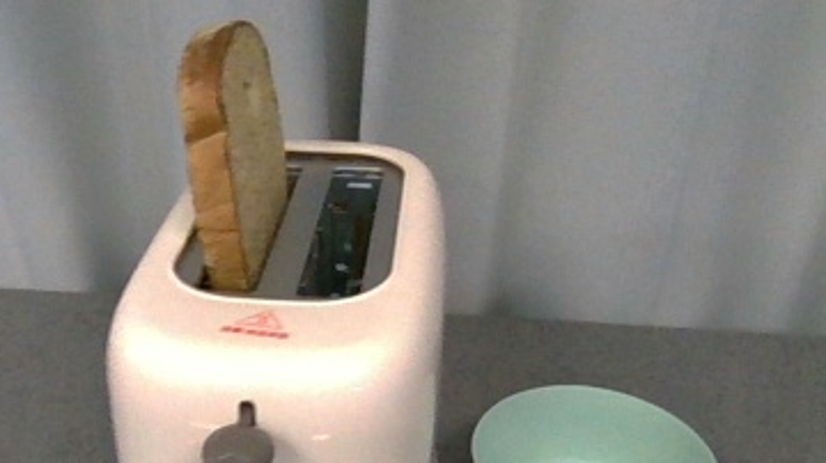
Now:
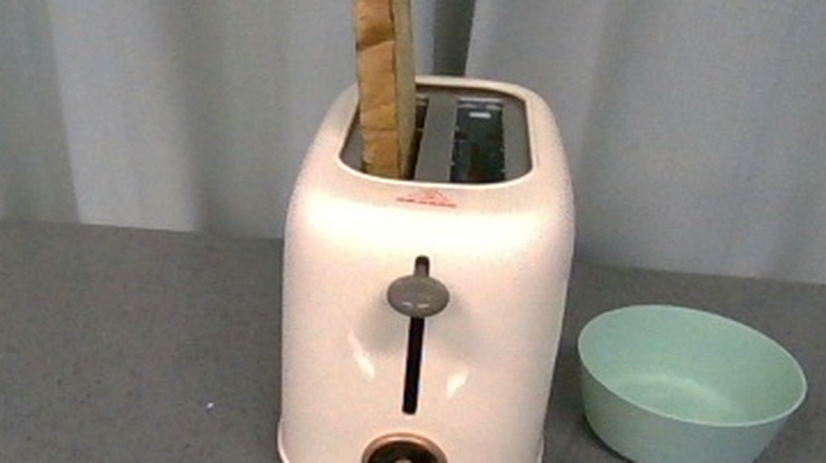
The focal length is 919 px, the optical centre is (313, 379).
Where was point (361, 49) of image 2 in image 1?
[191, 142]
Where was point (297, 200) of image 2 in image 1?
[116, 330]
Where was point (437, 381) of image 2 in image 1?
out of view
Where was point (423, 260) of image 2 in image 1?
[247, 405]
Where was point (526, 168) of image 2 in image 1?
[385, 272]
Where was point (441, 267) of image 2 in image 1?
[271, 409]
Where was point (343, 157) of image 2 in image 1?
[178, 265]
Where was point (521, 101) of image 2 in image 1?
[401, 171]
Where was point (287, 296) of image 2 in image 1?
[116, 430]
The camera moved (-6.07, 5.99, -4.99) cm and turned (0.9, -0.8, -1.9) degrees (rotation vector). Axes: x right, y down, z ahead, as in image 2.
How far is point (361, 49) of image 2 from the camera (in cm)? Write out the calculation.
In image 1: (191, 142)
Lens distortion: small
Corrected for the turn = (191, 142) rotated by (-0.9, 0.8, 1.9) degrees = (212, 154)
Parallax in x = 212 - 361 = -149 px
Pixels from centre = 212 - 313 = -101 px
Depth = (focal length * move right - pixels from centre * move ahead) / parallax = (919 * (-6.07) - (-101) * (-4.99)) / (-149) = (-5578.33 - 503.99) / (-149) = -6082.32 / (-149) = 40.8 cm
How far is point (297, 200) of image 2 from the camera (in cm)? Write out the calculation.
In image 1: (116, 330)
Lens distortion: small
Corrected for the turn = (116, 330) rotated by (-0.9, 0.8, 1.9) degrees = (131, 338)
Parallax in x = 131 - 297 = -166 px
Pixels from centre = 131 - 313 = -182 px
Depth = (focal length * move right - pixels from centre * move ahead) / parallax = (919 * (-6.07) - (-182) * (-4.99)) / (-166) = (-5578.33 - 908.18) / (-166) = -6486.51 / (-166) = 39.1 cm
